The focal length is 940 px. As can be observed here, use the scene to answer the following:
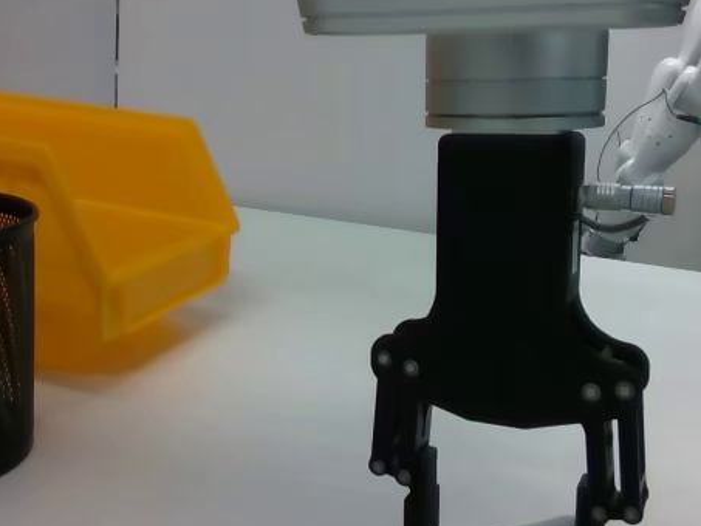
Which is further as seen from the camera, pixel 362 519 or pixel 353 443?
pixel 353 443

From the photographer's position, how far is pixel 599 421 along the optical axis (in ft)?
0.93

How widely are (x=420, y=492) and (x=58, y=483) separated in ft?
0.50

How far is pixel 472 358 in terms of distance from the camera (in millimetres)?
287

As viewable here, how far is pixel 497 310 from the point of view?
28.0cm

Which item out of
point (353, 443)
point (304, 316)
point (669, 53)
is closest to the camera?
point (353, 443)

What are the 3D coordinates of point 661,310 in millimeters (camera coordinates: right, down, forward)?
(221, 33, 687)

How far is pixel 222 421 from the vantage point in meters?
0.45

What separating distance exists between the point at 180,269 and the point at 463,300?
26.0 cm

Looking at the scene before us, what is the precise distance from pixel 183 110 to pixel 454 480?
0.57 m

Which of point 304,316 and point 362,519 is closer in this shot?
point 362,519

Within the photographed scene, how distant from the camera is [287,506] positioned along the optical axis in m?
0.39

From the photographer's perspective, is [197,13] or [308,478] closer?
[308,478]

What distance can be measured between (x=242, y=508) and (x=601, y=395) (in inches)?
6.44

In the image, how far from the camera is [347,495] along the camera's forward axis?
39.8 cm

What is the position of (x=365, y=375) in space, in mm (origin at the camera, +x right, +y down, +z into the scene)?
(8, 62, 523)

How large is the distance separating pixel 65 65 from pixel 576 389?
64.7 cm

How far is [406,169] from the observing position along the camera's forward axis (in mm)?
861

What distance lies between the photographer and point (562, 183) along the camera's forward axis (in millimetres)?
267

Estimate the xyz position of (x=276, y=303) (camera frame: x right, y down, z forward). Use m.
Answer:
(-0.049, 0.027, 0.624)

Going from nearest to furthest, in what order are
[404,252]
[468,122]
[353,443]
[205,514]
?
[468,122]
[205,514]
[353,443]
[404,252]

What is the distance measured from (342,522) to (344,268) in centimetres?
35.4

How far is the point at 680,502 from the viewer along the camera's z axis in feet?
1.38
